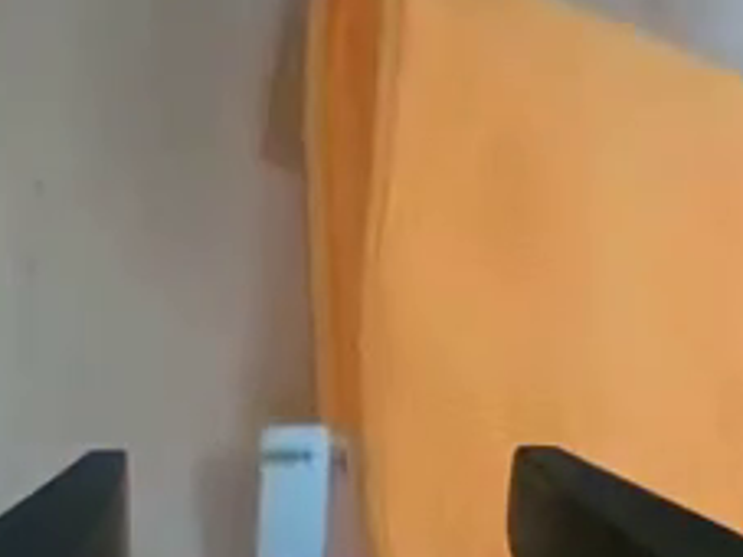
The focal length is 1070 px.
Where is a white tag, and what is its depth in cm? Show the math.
Location: (315, 548)
Opposite edges: (260, 502), (355, 502)
Apparent span = 355 - 260 = 95 px
True span ~ 1.4 cm
Depth = focal length * true span / apparent span = 1070 * 1.4 / 95 = 15.8 cm
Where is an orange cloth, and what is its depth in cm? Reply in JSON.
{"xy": [656, 280], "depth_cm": 20.1}
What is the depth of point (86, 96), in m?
0.174
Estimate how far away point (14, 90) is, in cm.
16.9
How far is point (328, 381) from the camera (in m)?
0.169
